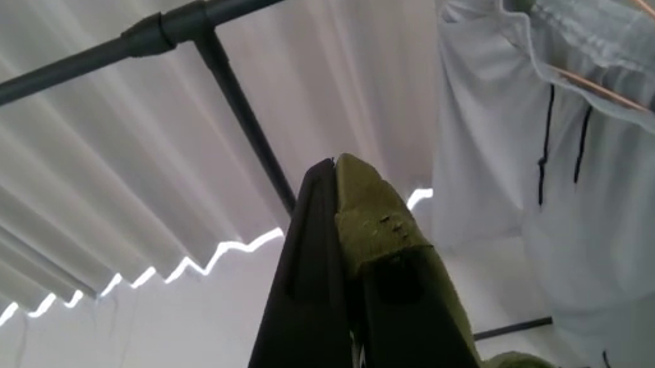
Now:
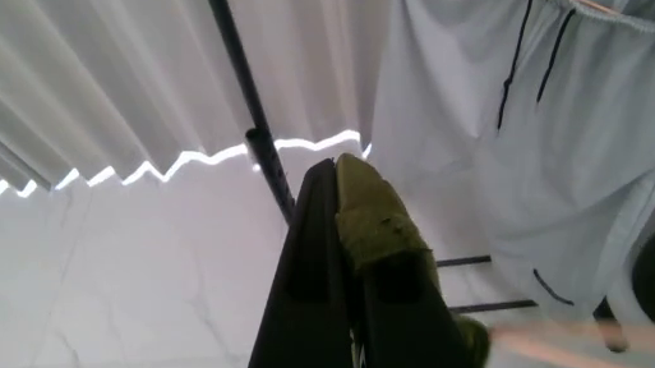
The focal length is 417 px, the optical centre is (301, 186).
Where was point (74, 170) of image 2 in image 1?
[117, 275]
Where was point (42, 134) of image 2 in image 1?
[85, 246]
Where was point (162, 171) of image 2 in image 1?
[202, 265]
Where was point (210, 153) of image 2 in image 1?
[247, 242]
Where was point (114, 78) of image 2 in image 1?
[148, 186]
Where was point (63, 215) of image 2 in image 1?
[110, 322]
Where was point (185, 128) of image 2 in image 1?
[220, 220]
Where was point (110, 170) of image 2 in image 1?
[151, 270]
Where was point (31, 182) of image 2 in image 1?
[77, 292]
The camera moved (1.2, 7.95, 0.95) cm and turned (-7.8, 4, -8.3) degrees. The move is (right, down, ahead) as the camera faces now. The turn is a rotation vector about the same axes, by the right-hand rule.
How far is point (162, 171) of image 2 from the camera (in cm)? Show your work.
Match in image 1: (202, 265)
Lens distortion: small
Without the rotation = (202, 265) rotated by (7.8, -4, 8.3) degrees = (166, 191)
Disparity in y = 191 − 171 = 20 px
Pixels from centre = 191 − 186 = 5 px
Depth = (focal length × move down − pixels from centre × move ahead) ÷ disparity = (417 × 7.95 − 5 × 0.95) ÷ 20 = (3315.15 − 4.75) ÷ 20 = 3310.4 ÷ 20 = 165.5 cm
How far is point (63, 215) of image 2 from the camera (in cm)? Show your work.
Match in image 1: (110, 322)
Lens distortion: small
Without the rotation = (110, 322) rotated by (7.8, -4, 8.3) degrees = (66, 235)
Disparity in y = 235 − 215 = 20 px
Pixels from centre = 235 − 186 = 49 px
Depth = (focal length × move down − pixels from centre × move ahead) ÷ disparity = (417 × 7.95 − 49 × 0.95) ÷ 20 = (3315.15 − 46.55) ÷ 20 = 3268.6 ÷ 20 = 163.4 cm
